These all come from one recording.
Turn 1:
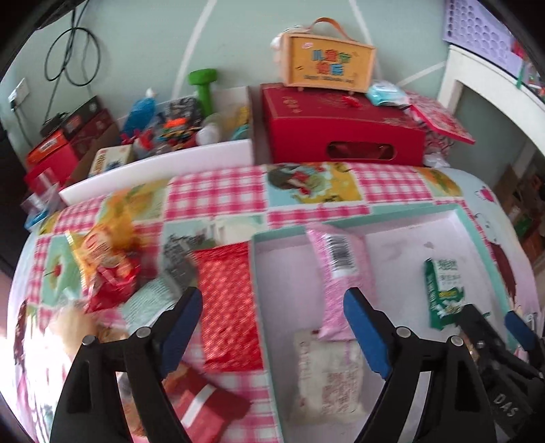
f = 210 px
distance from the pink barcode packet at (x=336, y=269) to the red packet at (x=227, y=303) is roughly 3.9in
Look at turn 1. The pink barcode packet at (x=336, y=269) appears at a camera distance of 6.2in.
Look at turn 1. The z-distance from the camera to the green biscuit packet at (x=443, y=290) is 5.9in.
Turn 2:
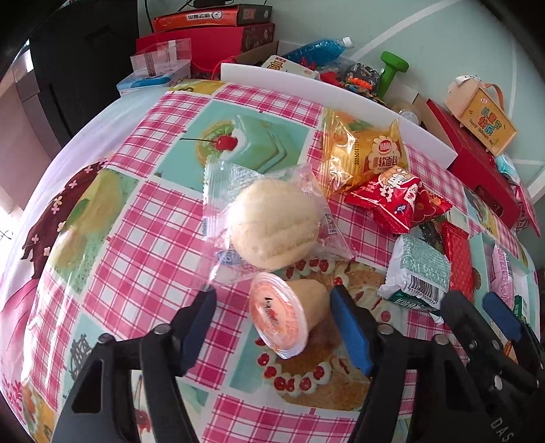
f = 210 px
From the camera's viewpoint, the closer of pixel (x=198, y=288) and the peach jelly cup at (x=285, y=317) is the peach jelly cup at (x=285, y=317).
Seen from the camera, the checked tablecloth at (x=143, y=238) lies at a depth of 5.5in.
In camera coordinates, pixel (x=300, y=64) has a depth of 13.5in.
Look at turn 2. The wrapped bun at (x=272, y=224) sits 4.5in from the camera.
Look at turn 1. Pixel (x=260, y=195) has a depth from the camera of 9.7in.
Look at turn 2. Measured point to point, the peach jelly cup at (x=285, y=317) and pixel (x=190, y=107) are 9.0in apart.
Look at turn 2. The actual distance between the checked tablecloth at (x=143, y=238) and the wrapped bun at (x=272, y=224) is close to 4.0in.
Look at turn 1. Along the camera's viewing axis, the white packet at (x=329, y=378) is 5.0in out.
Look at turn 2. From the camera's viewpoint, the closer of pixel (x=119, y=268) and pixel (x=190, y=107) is pixel (x=119, y=268).
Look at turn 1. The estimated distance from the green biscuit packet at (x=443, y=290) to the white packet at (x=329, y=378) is 5.4in.
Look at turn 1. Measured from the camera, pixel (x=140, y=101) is 14.1in away.
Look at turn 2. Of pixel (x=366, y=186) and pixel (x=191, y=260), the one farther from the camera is pixel (x=366, y=186).
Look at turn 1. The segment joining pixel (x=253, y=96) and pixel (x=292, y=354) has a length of 22.3in.
